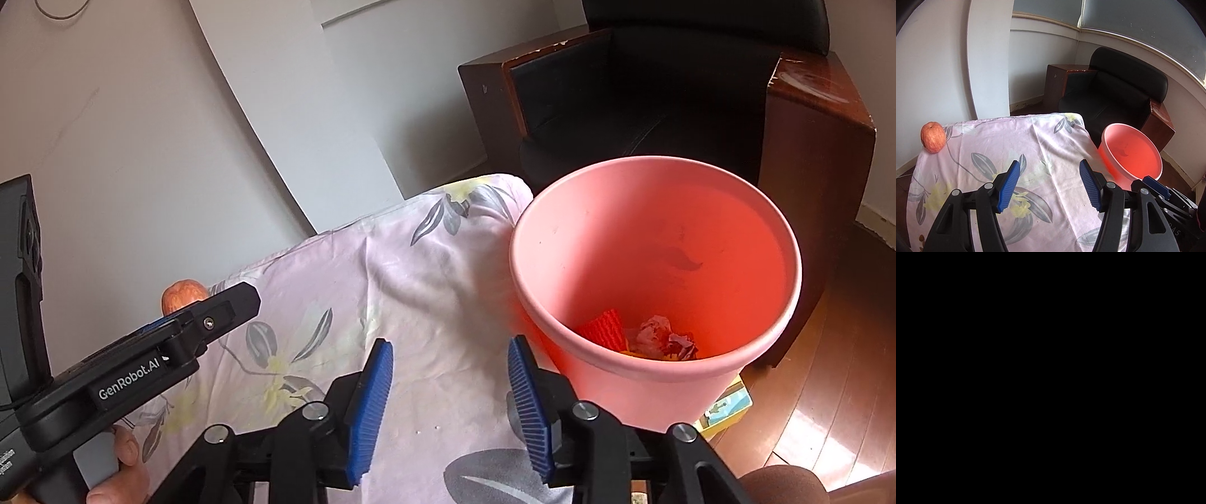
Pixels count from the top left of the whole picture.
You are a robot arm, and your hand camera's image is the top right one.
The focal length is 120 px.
Question: Does the camera see the spot at (1142, 189) from a shorter distance than the floral cloth located at (1004, 147)?
Answer: Yes.

Question: The spot at (1064, 183) is how far from the camera? Give it in cm. Spell it out.
Answer: Twenty-three centimetres.

Question: is the camera less than 69 centimetres away from the spot at (1012, 94)
Answer: No.

Question: Along the viewing direction, how far away is the spot at (978, 102)? Give it in cm. Spell it out.
Answer: Seventy-one centimetres.

Question: Which of the spot at (1093, 89) or the spot at (1042, 70) is the shorter distance from the camera?
Answer: The spot at (1093, 89).

Question: Tell me the distance from the camera to the spot at (1042, 50). Give it in cm. Spell it out.
Answer: One hundred five centimetres.

Question: how far is the spot at (978, 102) from the floral cloth located at (1004, 147) in real life
Give it in cm. Spell it out.
Answer: Sixty-two centimetres.

